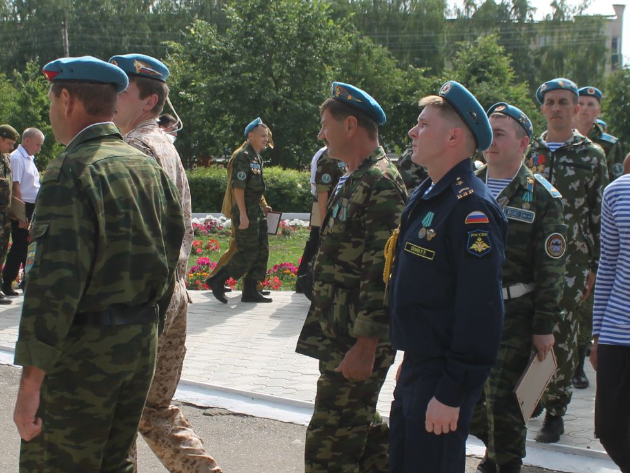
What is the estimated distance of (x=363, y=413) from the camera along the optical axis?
4.00m

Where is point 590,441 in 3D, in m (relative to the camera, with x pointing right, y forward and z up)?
(1.74, 6.01, -1.29)

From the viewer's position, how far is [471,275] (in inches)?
127

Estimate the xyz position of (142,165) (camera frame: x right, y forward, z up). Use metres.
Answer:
(-0.62, 3.33, 0.25)

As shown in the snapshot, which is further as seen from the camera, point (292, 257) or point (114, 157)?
point (292, 257)

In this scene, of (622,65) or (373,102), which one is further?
(622,65)

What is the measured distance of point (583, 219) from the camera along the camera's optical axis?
20.4 feet

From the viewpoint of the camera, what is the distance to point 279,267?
534 inches

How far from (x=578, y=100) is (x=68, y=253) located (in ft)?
16.9

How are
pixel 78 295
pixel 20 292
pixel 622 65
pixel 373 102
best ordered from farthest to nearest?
pixel 622 65 → pixel 20 292 → pixel 373 102 → pixel 78 295

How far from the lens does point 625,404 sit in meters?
4.24

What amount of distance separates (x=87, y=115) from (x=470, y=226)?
1.41 meters

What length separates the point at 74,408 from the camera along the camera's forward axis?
3.16 metres

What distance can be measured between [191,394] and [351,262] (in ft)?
10.9

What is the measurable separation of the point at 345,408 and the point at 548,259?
1396mm

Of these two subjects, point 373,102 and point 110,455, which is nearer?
point 110,455

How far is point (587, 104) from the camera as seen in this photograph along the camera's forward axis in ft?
24.9

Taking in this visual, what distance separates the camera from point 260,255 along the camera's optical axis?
36.3 feet

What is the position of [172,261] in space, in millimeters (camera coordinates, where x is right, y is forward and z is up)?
(-548, 3593, -97)

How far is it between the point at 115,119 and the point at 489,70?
45.3 m

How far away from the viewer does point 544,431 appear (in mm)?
5974

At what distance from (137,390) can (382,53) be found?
165 feet

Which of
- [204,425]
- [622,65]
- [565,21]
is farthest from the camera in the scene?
[565,21]
